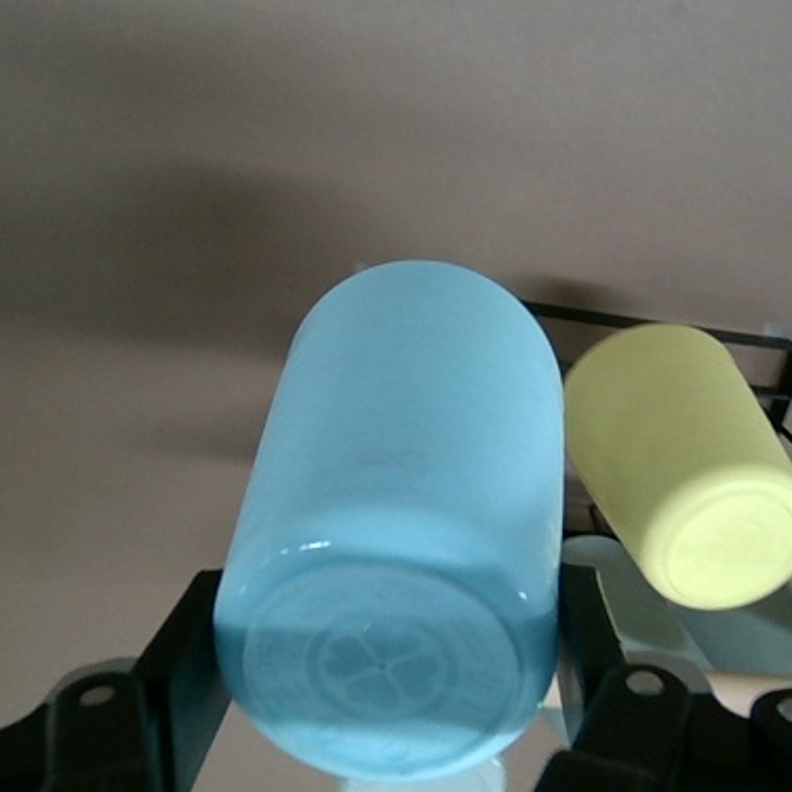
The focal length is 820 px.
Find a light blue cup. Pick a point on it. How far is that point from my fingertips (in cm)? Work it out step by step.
Where the fingertips would meet: pixel (397, 604), depth: about 16.4 cm
Light blue cup: pixel (384, 614), depth: about 12.2 cm
Ahead = object depth - fingertip depth = 12.2 - 16.4 = -4.2 cm
Right of the fingertips: about 0.1 cm
Down from the fingertips: about -1.5 cm
Total distance = sqrt(ahead^2 + right^2 + down^2) = sqrt((-4.2)^2 + 0.1^2 + (-1.5)^2) = 4.5 cm
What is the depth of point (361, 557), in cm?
11.9
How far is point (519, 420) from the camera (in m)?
0.152
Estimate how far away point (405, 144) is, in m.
0.360
